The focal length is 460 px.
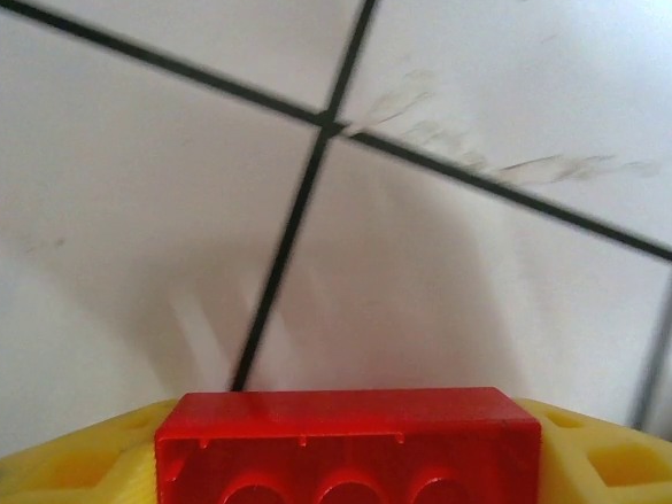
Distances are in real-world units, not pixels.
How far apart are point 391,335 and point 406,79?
0.199ft

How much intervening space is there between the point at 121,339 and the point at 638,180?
5.18 inches

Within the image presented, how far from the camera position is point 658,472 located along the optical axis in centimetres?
6.2

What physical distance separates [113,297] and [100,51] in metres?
0.054

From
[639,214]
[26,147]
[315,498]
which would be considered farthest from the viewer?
[639,214]

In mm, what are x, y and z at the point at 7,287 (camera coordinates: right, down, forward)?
(-70, 8, 95)

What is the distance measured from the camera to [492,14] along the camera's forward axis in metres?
0.112

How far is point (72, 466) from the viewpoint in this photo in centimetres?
6.4

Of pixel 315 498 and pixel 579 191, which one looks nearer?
pixel 315 498

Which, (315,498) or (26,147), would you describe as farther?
(26,147)

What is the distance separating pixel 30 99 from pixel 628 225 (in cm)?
14.5

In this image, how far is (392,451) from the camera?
6.8 centimetres

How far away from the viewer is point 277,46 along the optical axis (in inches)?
4.10

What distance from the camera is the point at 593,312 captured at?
4.52 inches

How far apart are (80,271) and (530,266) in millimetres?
105

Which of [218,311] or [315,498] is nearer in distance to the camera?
[315,498]

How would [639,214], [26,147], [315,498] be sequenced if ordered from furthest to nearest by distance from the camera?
1. [639,214]
2. [26,147]
3. [315,498]

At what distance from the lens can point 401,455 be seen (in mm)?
68

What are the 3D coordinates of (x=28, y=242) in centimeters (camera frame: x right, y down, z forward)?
(-6.6, -0.2, 9.6)

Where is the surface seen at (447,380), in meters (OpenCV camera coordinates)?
(0.027, 0.031, 0.109)

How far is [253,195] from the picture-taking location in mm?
103

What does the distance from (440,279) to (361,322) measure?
0.85 inches

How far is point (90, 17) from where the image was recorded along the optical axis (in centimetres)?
9.8
